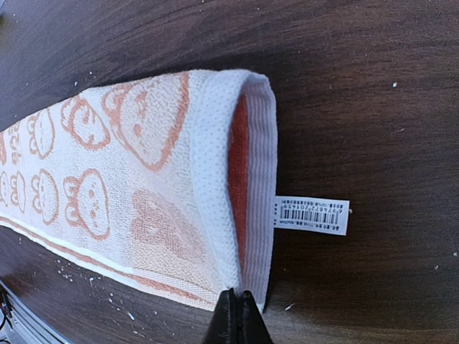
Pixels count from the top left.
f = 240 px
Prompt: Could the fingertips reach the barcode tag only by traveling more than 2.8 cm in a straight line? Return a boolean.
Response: True

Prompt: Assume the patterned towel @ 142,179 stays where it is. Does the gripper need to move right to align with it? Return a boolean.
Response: False

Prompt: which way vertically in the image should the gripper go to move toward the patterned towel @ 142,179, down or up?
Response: Up

